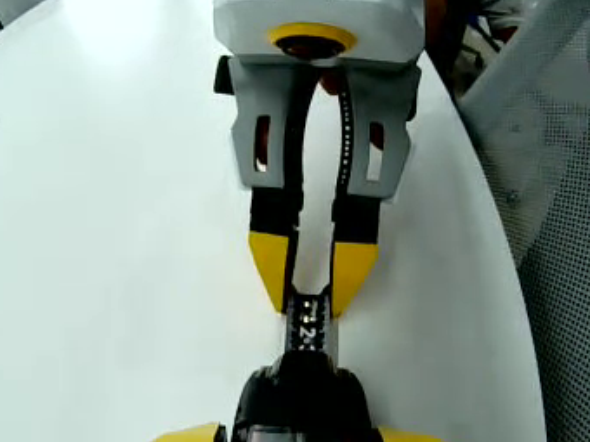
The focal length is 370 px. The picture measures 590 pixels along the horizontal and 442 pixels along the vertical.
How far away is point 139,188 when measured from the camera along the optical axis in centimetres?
27.6

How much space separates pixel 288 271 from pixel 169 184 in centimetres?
13.9

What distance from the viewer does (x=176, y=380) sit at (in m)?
0.18

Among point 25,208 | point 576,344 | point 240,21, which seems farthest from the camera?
point 25,208

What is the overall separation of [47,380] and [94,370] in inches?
1.49

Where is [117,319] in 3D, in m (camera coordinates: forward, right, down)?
(0.205, -0.112, 0.059)

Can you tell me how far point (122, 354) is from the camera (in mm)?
191

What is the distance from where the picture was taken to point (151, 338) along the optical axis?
0.648 ft

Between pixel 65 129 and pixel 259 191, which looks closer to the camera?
pixel 259 191

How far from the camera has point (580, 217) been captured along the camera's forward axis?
0.650 feet

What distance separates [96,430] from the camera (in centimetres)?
16.1

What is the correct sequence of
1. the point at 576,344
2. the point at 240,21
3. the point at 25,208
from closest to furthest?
the point at 240,21 → the point at 576,344 → the point at 25,208

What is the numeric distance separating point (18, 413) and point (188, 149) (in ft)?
0.80

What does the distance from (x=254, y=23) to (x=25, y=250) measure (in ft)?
0.86

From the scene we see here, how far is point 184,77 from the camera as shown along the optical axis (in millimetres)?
390

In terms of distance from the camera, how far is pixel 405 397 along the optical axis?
0.17 metres

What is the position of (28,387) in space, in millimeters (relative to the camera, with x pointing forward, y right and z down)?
(173, -174, 101)

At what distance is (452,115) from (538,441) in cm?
29.4

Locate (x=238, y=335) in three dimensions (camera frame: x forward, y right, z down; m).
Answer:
(0.199, -0.032, 0.064)

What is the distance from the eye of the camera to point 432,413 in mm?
165

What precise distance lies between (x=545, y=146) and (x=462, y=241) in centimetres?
11.4

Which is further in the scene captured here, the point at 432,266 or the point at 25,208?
the point at 25,208
